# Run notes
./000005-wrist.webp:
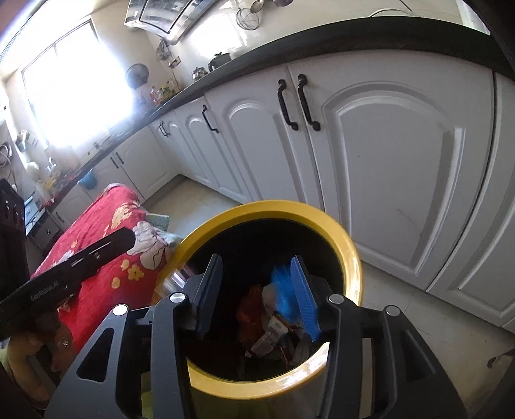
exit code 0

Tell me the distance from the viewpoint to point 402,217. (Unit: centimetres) 35.3
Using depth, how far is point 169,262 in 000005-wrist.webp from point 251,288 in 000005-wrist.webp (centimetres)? 18.6
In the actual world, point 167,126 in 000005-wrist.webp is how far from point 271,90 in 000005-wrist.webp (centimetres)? 100.9
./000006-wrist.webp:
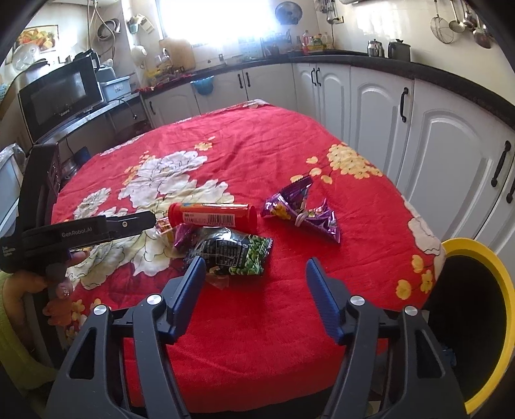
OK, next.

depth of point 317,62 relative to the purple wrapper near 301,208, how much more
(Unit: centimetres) 74.9
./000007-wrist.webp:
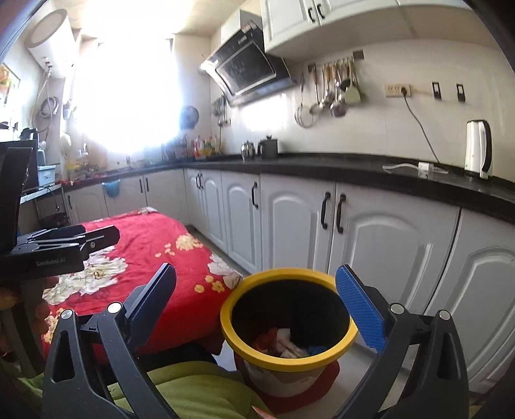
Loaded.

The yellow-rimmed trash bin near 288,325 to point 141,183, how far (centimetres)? 172.6
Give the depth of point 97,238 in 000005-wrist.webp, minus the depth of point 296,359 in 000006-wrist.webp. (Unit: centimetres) 23.4
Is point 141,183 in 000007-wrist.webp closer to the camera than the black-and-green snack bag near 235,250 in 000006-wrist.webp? no
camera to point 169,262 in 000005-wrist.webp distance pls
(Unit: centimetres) 26.8
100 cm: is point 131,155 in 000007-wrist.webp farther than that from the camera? yes
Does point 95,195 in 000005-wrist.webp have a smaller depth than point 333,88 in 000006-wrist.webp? no
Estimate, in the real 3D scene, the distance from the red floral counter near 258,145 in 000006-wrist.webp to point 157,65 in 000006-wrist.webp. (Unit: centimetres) 189.8
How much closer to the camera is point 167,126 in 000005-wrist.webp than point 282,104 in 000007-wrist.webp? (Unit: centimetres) 23.0
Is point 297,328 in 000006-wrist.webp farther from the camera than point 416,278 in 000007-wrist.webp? no
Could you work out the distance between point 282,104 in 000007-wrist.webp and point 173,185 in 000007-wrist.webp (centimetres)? 125.6
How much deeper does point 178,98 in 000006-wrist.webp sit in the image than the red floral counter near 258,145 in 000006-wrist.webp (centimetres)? 99.8
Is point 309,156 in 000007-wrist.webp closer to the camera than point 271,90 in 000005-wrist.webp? no
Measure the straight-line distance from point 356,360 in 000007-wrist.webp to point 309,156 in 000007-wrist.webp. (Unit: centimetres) 124.4
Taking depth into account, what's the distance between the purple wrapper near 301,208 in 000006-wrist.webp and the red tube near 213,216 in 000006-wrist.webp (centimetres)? 8.2
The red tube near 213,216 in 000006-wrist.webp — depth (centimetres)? 18.1
